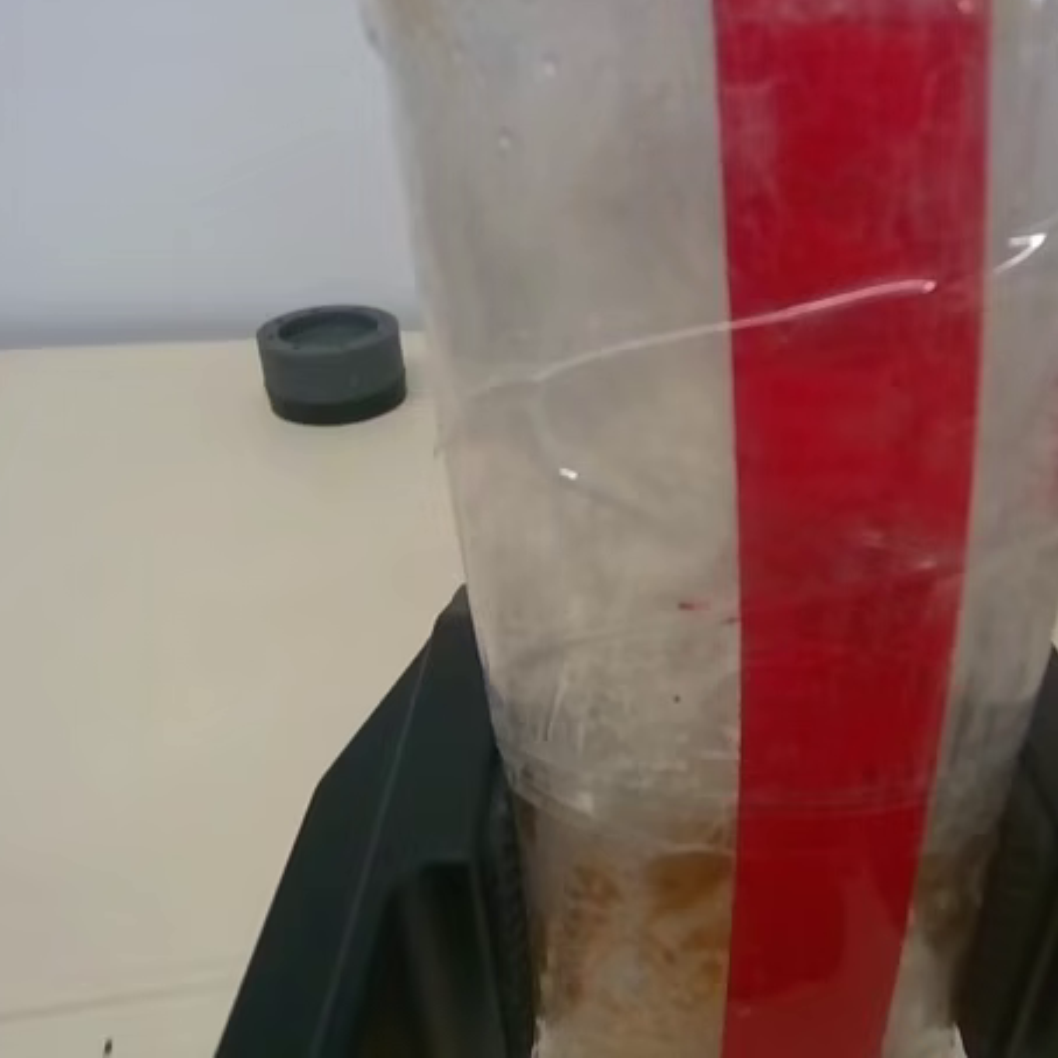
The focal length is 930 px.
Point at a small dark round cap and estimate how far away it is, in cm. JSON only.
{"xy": [329, 362], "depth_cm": 42.6}
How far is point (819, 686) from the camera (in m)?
0.061
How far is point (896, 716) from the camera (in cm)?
6.1
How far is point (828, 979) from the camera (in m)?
0.065
